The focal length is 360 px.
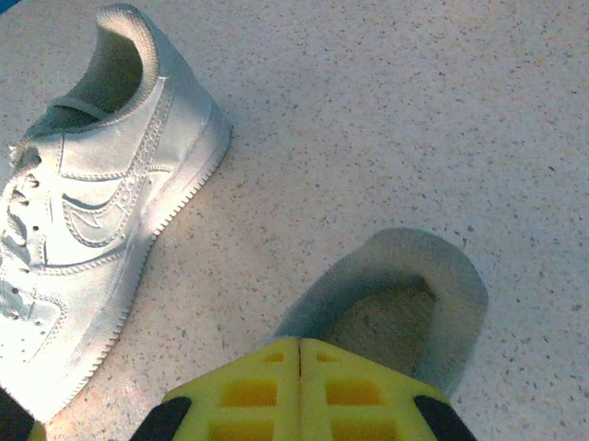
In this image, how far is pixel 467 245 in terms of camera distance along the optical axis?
232mm

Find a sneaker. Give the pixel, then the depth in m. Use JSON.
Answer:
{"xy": [100, 211], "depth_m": 0.220}

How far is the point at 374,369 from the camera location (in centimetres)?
7.2

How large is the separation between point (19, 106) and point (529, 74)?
49.5cm

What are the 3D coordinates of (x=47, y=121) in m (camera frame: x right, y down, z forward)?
(-0.155, -0.064, 0.222)

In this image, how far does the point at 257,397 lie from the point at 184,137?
8.58 inches

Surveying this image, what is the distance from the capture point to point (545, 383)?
0.642 feet

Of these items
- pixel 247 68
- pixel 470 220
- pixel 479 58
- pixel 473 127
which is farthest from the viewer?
pixel 247 68

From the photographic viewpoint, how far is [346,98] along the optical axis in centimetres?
29.8

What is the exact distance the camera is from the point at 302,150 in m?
0.288

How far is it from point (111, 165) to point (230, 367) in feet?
0.604

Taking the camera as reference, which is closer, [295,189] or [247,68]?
[295,189]

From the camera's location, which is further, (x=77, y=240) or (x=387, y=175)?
(x=387, y=175)

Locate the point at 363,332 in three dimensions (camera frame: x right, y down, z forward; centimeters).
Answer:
(3.9, 6.2, 20.7)

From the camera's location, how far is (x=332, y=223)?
25.9 centimetres

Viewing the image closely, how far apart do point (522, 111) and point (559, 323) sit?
15.0cm

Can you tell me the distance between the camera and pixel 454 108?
0.895 ft

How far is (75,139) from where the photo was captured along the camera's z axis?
20.1 cm
